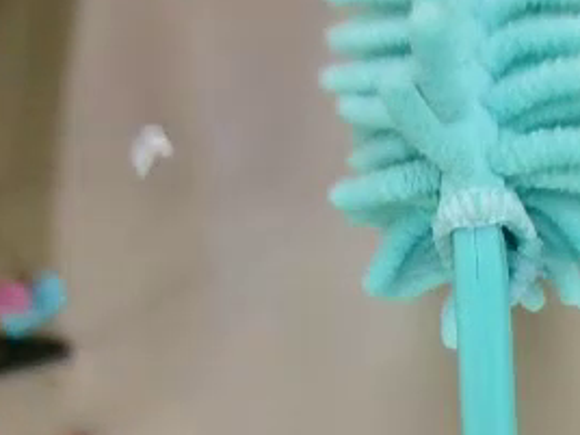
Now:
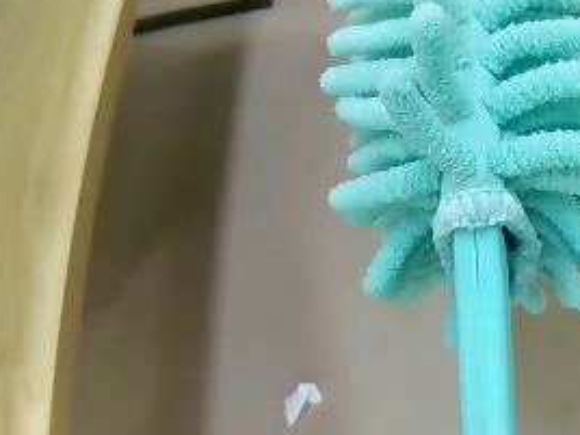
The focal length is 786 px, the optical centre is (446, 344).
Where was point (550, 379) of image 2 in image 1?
hidden
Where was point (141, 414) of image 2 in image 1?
[1, 170]
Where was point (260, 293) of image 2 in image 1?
[119, 48]
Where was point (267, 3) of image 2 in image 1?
out of view
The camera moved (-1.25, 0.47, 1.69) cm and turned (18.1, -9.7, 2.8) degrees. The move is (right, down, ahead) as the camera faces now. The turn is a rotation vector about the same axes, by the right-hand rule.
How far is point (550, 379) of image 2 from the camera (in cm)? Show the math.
Match in image 1: hidden, so can't triangulate
Depth ≈ 42.2 cm
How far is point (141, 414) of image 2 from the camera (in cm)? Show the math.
Match in image 1: (1, 170)
Lens distortion: too large to triangulate
Depth ≈ 46.2 cm
